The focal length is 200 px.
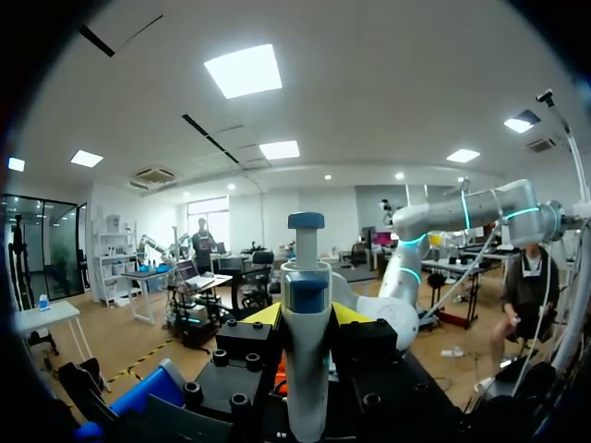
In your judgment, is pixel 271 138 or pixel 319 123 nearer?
pixel 319 123

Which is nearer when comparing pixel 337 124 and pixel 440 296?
pixel 337 124

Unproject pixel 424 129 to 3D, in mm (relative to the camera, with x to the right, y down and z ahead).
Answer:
(1777, -1511, 2239)

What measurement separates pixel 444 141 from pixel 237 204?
523.5cm

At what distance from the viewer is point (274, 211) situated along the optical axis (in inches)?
209.32

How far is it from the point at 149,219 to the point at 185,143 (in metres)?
3.17

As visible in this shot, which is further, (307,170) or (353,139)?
(307,170)

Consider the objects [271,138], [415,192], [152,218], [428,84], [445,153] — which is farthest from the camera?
[415,192]

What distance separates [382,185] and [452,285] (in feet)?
11.31

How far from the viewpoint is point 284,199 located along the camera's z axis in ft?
17.51

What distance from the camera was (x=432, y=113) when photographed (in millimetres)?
1792

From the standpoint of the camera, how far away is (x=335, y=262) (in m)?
3.41

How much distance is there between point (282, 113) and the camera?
2029mm

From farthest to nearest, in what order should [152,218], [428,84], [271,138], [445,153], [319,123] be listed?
[152,218], [445,153], [271,138], [319,123], [428,84]

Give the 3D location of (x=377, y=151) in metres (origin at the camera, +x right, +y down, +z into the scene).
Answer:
(1.341, -1.471, 3.262)

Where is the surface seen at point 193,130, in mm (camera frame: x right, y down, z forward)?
(-1435, -1295, 1986)

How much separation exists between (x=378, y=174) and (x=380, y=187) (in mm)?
1139

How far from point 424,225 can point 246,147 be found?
2917mm

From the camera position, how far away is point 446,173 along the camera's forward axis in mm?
3864

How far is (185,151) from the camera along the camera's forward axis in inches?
98.08

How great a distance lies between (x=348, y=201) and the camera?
210.94 inches

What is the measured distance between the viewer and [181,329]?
1801mm

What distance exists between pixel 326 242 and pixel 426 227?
4.77 meters
